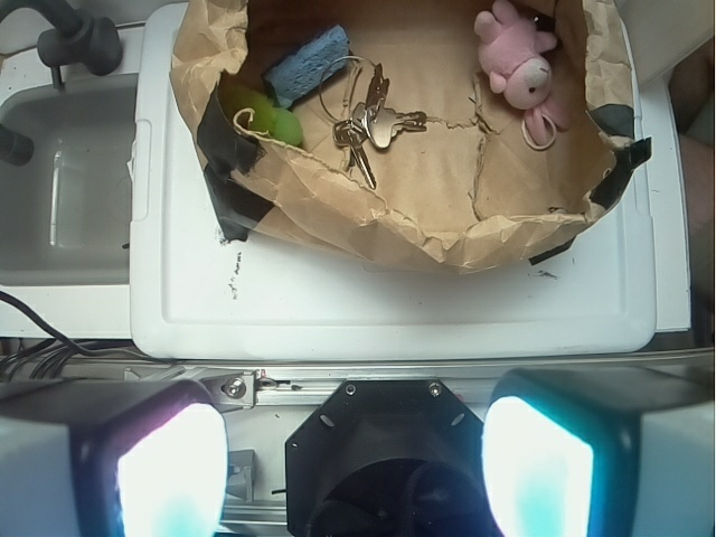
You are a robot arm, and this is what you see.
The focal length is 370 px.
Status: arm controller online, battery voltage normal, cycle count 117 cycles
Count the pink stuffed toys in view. one
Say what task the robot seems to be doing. picking items from a paper bag
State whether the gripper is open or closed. open
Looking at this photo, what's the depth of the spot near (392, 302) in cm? around 27.8 cm
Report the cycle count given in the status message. 117 cycles
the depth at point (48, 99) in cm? around 31.5 cm
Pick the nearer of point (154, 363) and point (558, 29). point (558, 29)
